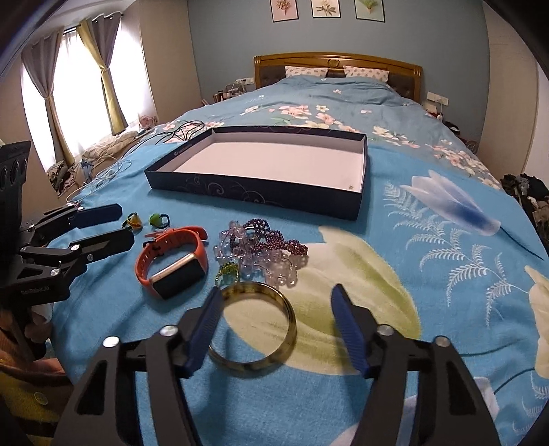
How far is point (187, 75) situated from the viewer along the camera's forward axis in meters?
2.000

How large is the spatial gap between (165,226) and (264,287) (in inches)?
5.48

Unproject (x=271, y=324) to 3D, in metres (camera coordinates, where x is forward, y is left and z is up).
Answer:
(0.131, 0.003, -0.057)

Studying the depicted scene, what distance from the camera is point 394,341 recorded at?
0.064 meters

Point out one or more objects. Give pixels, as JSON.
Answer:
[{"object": "gold bangle", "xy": [254, 326]}]

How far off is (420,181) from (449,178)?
0.079 m

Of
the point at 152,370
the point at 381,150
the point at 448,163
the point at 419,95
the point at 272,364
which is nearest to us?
the point at 152,370

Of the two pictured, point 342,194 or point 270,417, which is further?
point 342,194

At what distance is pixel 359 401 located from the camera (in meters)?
0.086

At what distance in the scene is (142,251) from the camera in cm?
16.7

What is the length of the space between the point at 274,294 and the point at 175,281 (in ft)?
0.245

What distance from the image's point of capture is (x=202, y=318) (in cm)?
8.5

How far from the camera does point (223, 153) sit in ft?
1.116

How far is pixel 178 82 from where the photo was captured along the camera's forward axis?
6.389 ft

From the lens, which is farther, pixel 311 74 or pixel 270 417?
pixel 311 74

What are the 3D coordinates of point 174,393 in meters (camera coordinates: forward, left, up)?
(0.043, 0.029, -0.045)

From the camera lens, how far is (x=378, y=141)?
550 millimetres

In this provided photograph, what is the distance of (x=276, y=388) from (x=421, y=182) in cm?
29.3
